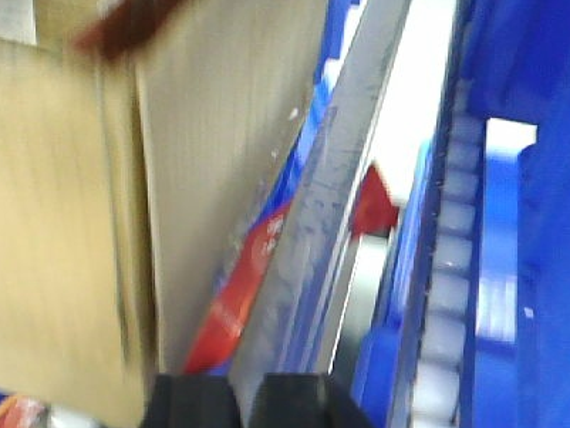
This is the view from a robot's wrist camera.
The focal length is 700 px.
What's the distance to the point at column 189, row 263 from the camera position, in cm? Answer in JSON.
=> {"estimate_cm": 31.1}
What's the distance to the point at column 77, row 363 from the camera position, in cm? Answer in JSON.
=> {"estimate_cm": 28.3}
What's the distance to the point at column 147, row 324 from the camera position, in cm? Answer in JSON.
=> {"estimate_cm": 26.9}
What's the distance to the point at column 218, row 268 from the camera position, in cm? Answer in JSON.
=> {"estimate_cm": 39.5}
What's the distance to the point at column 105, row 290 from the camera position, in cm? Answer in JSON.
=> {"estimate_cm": 25.1}
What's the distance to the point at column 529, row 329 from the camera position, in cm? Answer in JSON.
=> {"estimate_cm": 39.3}
